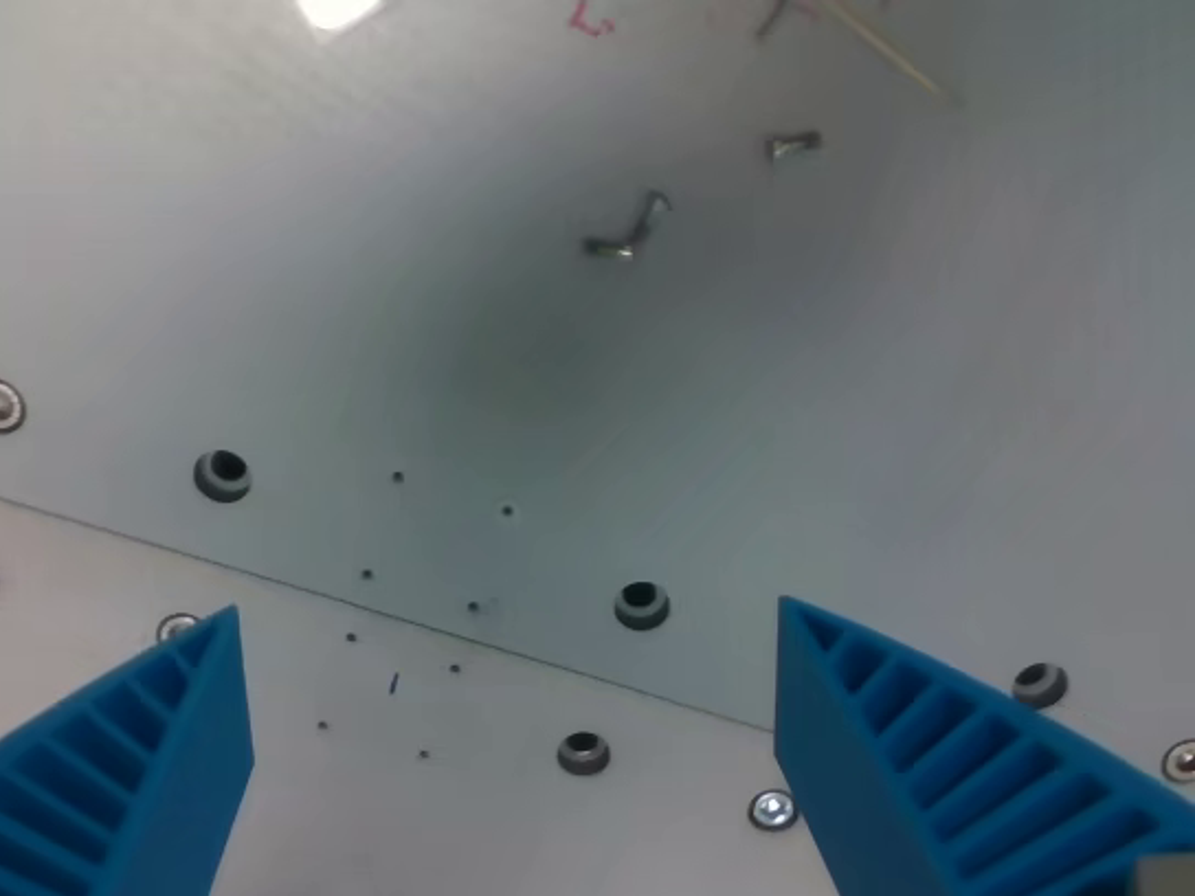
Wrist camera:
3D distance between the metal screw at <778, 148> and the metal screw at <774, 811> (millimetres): 223
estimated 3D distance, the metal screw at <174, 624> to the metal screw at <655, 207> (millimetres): 203
